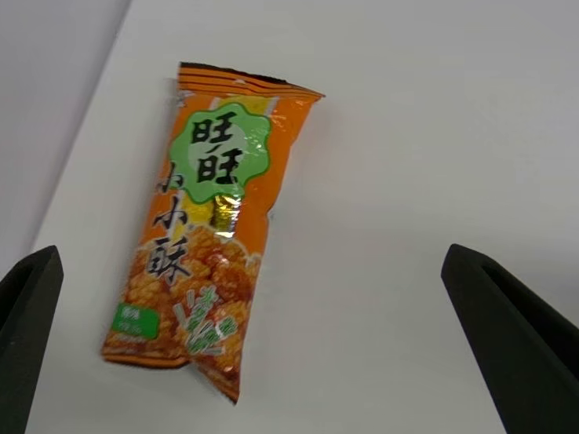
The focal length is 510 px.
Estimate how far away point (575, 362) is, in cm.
8.6
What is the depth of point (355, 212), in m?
0.332
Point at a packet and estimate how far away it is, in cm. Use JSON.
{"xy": [180, 319], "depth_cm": 30.0}
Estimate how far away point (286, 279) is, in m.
0.334
